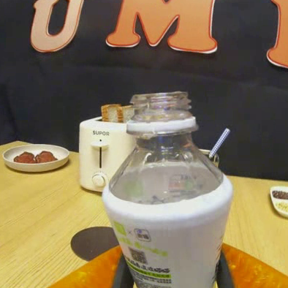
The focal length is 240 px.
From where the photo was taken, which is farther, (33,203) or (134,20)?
(134,20)

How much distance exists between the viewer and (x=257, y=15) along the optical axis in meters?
0.53

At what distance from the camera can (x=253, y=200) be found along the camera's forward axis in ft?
1.46

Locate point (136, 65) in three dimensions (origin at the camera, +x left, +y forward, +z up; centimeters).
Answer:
(2.7, 66.2, 26.0)

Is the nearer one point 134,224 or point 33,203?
point 134,224

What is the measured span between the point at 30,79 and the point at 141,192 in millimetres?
921

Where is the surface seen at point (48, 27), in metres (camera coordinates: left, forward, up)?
(0.376, 0.756, 0.500)

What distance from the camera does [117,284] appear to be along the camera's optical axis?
0.314 ft

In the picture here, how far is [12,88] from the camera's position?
87.8 centimetres

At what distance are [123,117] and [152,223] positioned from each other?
1.551 feet

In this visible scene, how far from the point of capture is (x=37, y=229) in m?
0.32

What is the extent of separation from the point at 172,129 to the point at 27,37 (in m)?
1.00

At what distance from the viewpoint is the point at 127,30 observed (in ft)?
2.11

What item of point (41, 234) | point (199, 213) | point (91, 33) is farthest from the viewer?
point (91, 33)

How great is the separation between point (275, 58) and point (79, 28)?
62.1cm

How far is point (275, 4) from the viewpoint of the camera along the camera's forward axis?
1.637ft

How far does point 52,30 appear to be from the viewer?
0.75m
